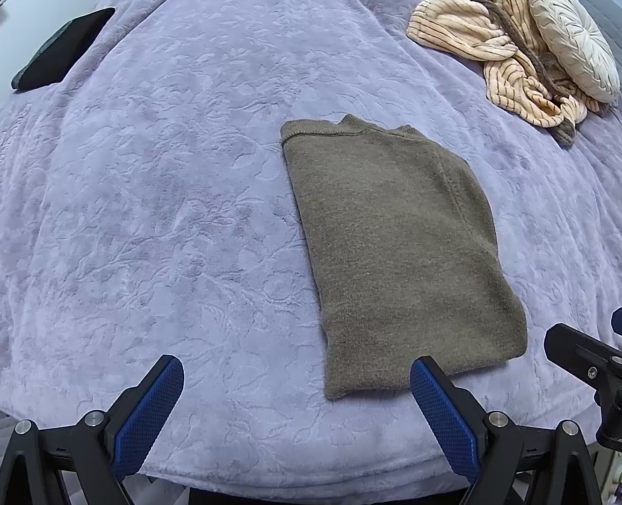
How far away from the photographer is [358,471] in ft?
0.679

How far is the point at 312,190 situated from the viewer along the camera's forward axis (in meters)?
0.283

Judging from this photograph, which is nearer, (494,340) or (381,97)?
(494,340)

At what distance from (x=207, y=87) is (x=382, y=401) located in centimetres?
44.3

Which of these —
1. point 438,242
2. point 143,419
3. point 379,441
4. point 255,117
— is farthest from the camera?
point 255,117

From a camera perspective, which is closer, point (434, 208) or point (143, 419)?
point (143, 419)

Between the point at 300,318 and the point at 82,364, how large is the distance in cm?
24.9

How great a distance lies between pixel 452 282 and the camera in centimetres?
24.2

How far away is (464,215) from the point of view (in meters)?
0.272

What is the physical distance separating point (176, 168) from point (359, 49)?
0.357 m

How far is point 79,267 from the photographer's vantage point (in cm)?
25.8

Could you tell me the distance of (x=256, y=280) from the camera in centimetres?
26.7

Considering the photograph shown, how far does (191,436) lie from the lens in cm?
20.6

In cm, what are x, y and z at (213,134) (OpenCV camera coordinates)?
(-11.8, -14.7, 32.0)

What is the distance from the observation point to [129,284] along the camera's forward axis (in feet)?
0.851

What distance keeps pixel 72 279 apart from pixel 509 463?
1.283ft

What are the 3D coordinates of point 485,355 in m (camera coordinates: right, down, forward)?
(0.164, 0.092, 0.220)

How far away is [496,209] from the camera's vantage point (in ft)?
1.060

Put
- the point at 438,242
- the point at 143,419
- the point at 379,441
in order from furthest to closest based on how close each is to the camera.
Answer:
the point at 438,242
the point at 379,441
the point at 143,419

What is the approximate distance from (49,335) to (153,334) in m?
0.159

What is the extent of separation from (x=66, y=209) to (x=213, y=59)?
314 mm

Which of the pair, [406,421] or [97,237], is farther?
[97,237]

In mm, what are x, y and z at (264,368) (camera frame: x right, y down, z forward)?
(-40, 100, 235)
